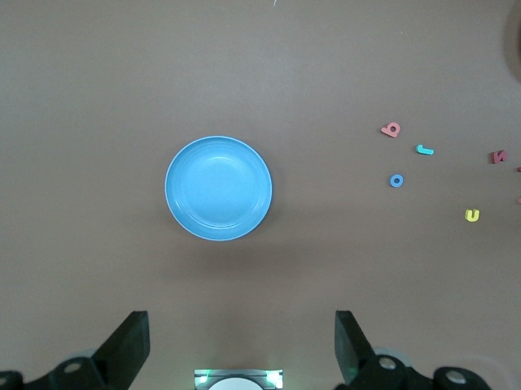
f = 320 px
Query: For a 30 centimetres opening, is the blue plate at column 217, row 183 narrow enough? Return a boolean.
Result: true
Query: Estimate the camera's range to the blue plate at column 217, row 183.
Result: I'd say 60.2 centimetres.
